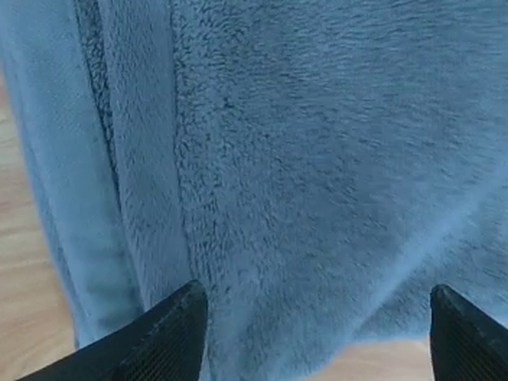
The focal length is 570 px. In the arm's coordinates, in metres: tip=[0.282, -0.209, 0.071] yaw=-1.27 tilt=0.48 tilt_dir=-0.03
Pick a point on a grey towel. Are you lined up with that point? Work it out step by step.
Grey towel: pixel (322, 97)
Where the gripper would land: (302, 253)
Error right in the image ≈ 0.007 m
Error up in the image ≈ 0.047 m
Image right, in the arm's axes = (cos(yaw), sin(yaw)) = (cos(-1.27), sin(-1.27)) = (0.296, -0.955)
Image up, in the arm's axes = (-sin(yaw), cos(yaw)) = (0.955, 0.296)
Move = error right · image right + error up · image up = 0.007 · (0.296, -0.955) + 0.047 · (0.955, 0.296) = (0.047, 0.007) m
Target = tip + move = (0.282, -0.209) + (0.047, 0.007) = (0.329, -0.202) m
Distance to move = √(0.047² + 0.007²) = 0.048 m
Lined up (within 0.02 m)? 0.048 ≥ 0.02, so no
